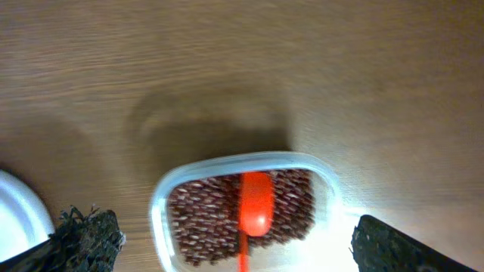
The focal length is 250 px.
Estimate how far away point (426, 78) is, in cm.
25.5
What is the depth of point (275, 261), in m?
0.298
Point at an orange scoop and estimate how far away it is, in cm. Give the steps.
Pixel: (255, 204)
Endpoints: (239, 222), (271, 222)
Span in pixels = 271 - 239 = 32 px
Actual span ≈ 2.7 cm
Depth = focal length · actual span / span in pixels = 250 · 2.7 / 32 = 21.1 cm
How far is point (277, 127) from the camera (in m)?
0.262
